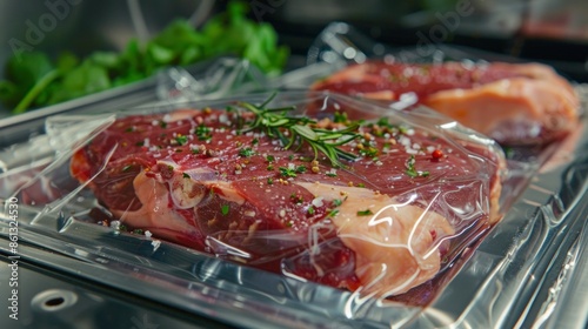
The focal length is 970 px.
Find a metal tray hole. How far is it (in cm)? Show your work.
Position in the image: (54, 300)
Edge pixels: (32, 302), (77, 297)
Span in pixels = sqrt((77 - 32)**2 + (302 - 297)**2) = 45 px
Actual span ~ 1.8 cm
Depth = focal length * actual span / span in pixels = 970 * 1.8 / 45 = 38.8 cm
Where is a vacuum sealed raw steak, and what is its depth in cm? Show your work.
Position in the image: (300, 186)
Edge pixels: (71, 165), (498, 207)
Span in pixels = sqrt((498 - 71)**2 + (207 - 165)**2) = 429 px
Actual span ~ 18.8 cm
Depth = focal length * actual span / span in pixels = 970 * 18.8 / 429 = 42.5 cm
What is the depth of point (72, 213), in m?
0.449
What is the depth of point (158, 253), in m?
0.410
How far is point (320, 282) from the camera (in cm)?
39.0
